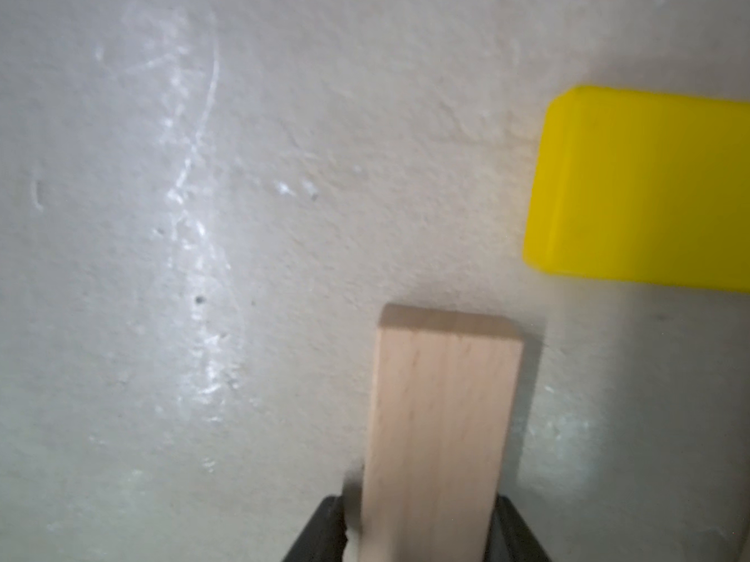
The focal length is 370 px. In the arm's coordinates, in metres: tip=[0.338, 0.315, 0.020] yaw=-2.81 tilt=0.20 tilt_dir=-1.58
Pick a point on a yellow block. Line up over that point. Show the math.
Yellow block: pixel (685, 190)
Where the gripper would land: (417, 527)
Offset right in the image ≈ 0.046 m
Offset up in the image ≈ 0.076 m
Image right, in the arm's axes = (cos(yaw), sin(yaw)) = (cos(-2.81), sin(-2.81)) = (-0.946, -0.326)
Image up, in the arm's axes = (-sin(yaw), cos(yaw)) = (0.326, -0.946)
Move = offset right × image right + offset up × image up = 0.046 × (-0.946, -0.326) + 0.076 × (0.326, -0.946) = (-0.019, -0.087) m
Goal = tip + move = (0.338, 0.315) + (-0.019, -0.087) = (0.319, 0.228) m
Length of the move = √((-0.019)² + (-0.087)²) = 0.089 m
Already lined up (within 0.02 m)? 0.089 ≥ 0.02, so no
